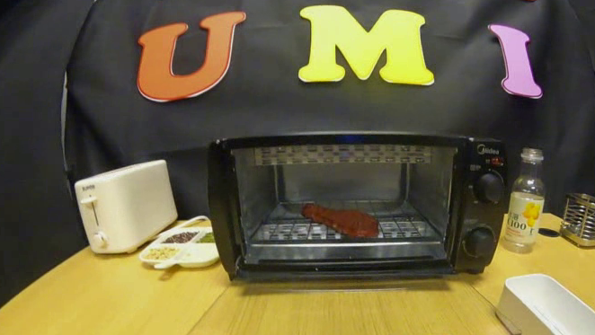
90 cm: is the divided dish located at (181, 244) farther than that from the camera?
no
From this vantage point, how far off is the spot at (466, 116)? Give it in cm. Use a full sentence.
The camera sees the spot at (466, 116) at a depth of 60.3 cm.
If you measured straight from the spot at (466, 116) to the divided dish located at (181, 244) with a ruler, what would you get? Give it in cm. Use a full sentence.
The distance separating the spot at (466, 116) and the divided dish located at (181, 244) is roughly 67.9 cm.
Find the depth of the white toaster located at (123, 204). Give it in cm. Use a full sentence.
The range from the camera to the white toaster located at (123, 204) is 42.3 cm.
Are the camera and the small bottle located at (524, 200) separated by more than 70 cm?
no
